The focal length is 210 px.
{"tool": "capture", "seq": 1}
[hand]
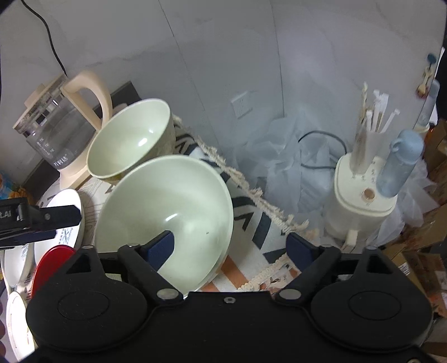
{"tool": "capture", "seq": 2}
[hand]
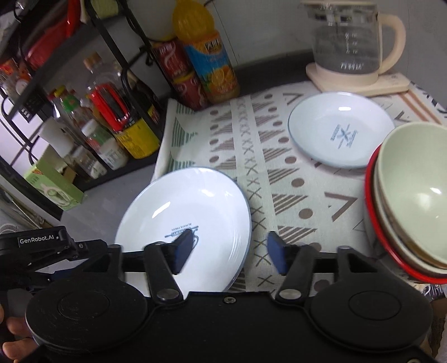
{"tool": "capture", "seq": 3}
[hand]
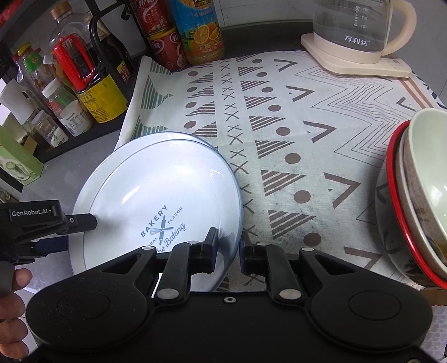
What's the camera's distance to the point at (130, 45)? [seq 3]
roughly 331 mm
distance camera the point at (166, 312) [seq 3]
roughly 48 mm
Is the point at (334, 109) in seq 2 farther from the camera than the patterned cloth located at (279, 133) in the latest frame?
yes
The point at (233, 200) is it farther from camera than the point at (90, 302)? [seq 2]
yes
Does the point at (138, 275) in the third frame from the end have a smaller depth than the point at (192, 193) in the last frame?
yes
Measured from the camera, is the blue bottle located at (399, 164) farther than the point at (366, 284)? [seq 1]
yes
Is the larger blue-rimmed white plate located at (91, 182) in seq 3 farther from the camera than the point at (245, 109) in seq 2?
no
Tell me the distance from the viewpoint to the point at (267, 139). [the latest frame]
roughly 243 mm
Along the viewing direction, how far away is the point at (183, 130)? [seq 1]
roughly 343 mm
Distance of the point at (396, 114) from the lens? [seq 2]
roughly 270 mm
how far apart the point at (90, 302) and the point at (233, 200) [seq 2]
roughly 214 mm
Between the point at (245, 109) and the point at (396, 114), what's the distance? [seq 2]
roughly 304 mm
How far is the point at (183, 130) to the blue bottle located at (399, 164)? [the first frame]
roughly 447 mm
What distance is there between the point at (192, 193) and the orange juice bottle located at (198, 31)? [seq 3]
roughly 298 mm
